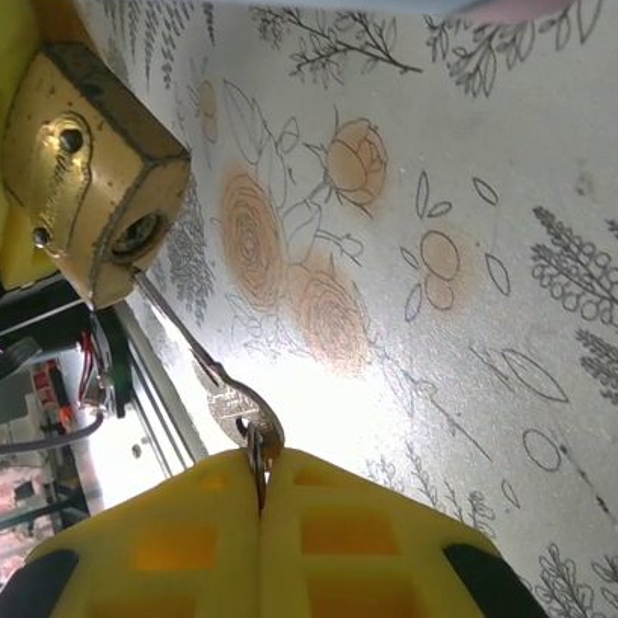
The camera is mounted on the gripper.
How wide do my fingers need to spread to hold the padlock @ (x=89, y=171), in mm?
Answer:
29 mm
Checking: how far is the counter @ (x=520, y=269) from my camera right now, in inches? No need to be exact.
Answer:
3 in
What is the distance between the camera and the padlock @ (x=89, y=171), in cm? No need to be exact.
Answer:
8 cm
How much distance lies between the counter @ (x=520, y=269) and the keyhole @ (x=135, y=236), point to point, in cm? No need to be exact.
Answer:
5 cm
